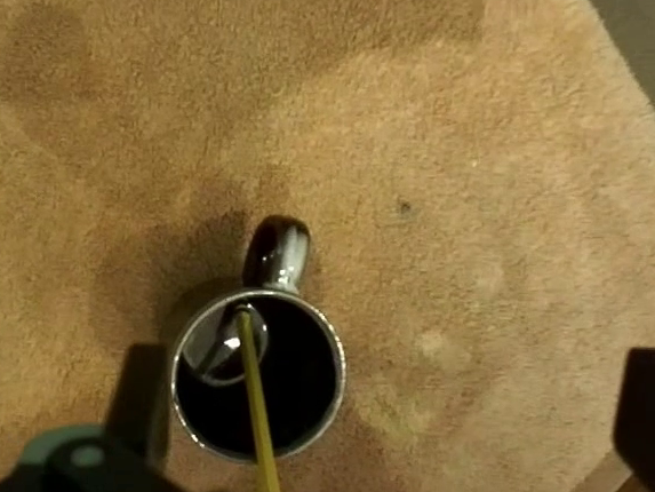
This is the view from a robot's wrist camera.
Prompt: Is it the spot at pixel x=597, y=282 or the spot at pixel x=125, y=44 that's closer to the camera?
Response: The spot at pixel x=125, y=44

Prompt: What's the depth of the spot at pixel x=112, y=311 in this frame?
Response: Around 40.8 cm

Prompt: how far away is the spot at pixel x=544, y=58 from the camera in this shot
Response: Around 46.8 cm

Prompt: Camera-to-spot at pixel x=409, y=208 range?
Response: Around 45.0 cm

Prompt: What is the distance between the spot at pixel x=125, y=44 and the spot at pixel x=597, y=282, measured point to point?
Response: Around 28.6 cm

Prompt: Give an estimate of the distance between the spot at pixel x=271, y=41 and the spot at pixel x=112, y=311.
Response: Around 15.6 cm

Prompt: Depth to the spot at pixel x=198, y=478, please.
Response: Around 42.9 cm

